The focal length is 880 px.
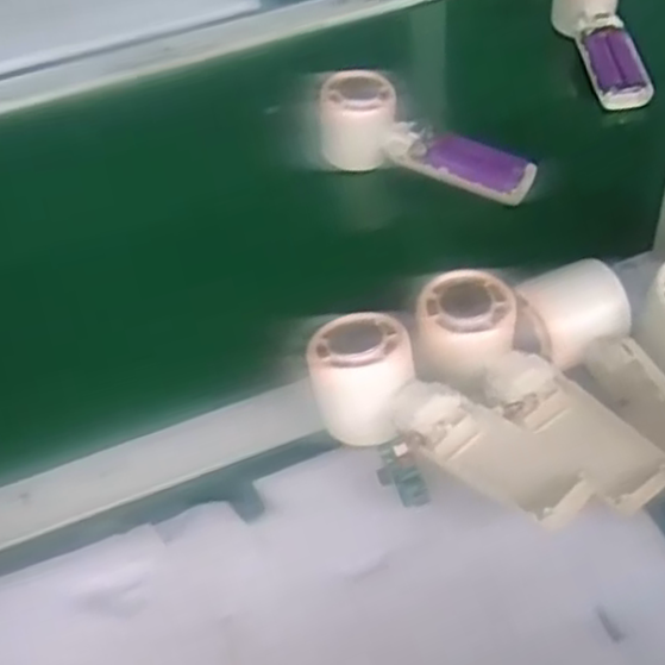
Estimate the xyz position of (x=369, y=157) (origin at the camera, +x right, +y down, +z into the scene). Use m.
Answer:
(0.028, -0.129, 0.652)

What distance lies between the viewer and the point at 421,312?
19.43 inches

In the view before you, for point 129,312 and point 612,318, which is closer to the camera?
point 612,318

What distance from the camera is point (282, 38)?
0.785 metres

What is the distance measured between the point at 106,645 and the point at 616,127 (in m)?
0.545

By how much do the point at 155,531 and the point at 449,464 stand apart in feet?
0.519

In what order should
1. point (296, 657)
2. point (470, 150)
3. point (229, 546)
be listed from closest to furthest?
point (296, 657)
point (229, 546)
point (470, 150)

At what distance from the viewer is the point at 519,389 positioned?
1.561ft

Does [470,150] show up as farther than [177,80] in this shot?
No

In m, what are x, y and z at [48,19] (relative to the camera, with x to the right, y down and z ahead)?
(-0.267, -0.295, 0.858)

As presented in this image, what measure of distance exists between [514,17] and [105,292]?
460 mm

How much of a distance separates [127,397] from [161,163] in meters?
0.236

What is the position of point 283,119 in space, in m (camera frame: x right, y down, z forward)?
(-0.043, -0.192, 0.801)

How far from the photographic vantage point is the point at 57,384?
0.880m

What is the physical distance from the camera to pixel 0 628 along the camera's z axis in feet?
1.421

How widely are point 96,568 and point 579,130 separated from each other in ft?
1.704

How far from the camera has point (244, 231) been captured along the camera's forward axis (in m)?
0.847

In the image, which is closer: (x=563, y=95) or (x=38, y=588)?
(x=38, y=588)

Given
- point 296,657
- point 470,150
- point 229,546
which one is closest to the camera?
point 296,657

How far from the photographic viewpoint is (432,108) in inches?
35.44

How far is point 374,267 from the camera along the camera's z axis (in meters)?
0.836

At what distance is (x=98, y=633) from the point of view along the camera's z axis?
0.427 meters

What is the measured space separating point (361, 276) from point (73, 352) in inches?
11.42
